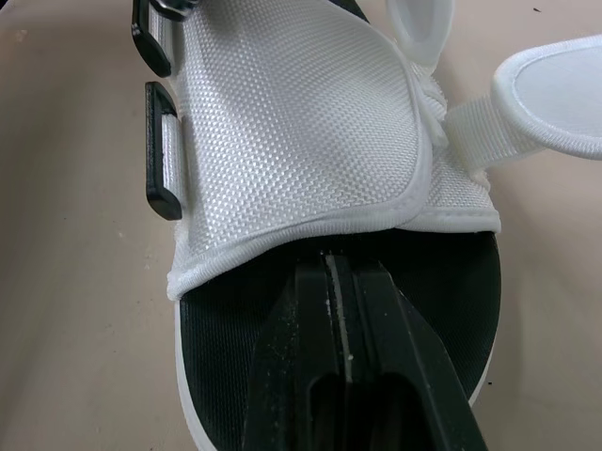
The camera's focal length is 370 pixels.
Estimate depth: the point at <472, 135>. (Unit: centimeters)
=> approx. 10.5 centimeters
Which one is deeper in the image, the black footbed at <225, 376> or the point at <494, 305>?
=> the point at <494, 305>
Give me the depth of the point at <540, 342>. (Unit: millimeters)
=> approx. 122 millimeters
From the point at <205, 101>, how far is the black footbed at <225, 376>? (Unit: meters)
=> approx. 0.068 meters
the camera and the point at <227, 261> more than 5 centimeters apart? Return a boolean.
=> true
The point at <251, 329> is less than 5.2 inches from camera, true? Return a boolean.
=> true
